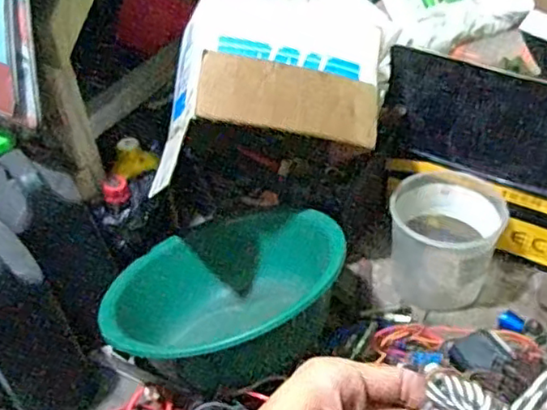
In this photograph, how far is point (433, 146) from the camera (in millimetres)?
1011

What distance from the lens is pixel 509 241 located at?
1032 millimetres

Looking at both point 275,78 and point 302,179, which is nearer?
point 275,78

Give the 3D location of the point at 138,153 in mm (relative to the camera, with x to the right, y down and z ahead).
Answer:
(-230, -87, 1024)

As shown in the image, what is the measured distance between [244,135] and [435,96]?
313 millimetres

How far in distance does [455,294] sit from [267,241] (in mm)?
312

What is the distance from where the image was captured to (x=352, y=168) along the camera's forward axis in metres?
1.050

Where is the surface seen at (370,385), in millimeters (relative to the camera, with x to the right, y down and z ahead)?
(48, 89, 302)

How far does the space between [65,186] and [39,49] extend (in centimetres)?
20.8

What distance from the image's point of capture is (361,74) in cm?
88.4

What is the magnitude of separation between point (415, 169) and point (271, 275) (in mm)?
301

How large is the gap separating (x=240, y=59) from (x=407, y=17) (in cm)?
47.2

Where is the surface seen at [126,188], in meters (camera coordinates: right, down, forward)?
(-0.236, -0.027, 0.963)

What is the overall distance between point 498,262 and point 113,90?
2.349 feet

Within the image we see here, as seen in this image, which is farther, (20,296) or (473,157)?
(473,157)

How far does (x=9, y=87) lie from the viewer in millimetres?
804

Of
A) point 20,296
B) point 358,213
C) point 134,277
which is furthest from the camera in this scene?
point 358,213

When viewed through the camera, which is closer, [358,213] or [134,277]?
[134,277]

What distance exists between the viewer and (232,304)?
3.202ft

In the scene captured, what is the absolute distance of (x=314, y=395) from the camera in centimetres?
28.3

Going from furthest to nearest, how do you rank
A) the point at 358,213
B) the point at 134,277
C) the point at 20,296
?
the point at 358,213, the point at 134,277, the point at 20,296

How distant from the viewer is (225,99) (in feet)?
2.654

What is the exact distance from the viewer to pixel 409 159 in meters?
1.034
